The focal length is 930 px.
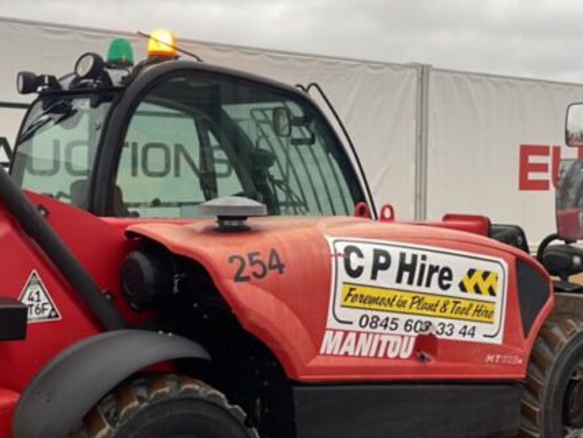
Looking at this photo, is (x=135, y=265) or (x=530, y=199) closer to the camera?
(x=135, y=265)

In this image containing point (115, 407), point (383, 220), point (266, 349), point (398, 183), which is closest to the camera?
point (115, 407)

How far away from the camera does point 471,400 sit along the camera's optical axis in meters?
4.03

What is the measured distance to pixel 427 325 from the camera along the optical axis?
3.81 metres

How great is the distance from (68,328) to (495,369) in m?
1.93

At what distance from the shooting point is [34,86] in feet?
13.7

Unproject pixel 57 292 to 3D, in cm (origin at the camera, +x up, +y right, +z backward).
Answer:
(-25, -79, -317)

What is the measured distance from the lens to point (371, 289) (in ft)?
11.8

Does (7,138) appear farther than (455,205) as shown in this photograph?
No

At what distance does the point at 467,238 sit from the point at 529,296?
0.50 m

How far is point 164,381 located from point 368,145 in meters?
10.7

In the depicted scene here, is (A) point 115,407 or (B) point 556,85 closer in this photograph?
(A) point 115,407

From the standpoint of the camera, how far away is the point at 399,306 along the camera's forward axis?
12.1 ft

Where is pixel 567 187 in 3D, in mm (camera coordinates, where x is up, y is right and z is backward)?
(153, 1347, -4541)

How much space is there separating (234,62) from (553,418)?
2.29 meters

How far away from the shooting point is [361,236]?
364 centimetres

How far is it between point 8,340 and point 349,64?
10.8m

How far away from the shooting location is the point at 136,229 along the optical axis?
3.34 meters

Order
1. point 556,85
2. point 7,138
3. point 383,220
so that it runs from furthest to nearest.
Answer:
point 556,85, point 7,138, point 383,220

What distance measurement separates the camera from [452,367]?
393cm

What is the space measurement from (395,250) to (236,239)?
71 centimetres

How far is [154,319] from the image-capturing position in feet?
11.5

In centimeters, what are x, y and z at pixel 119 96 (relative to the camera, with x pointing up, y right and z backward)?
(47, -66, -358)
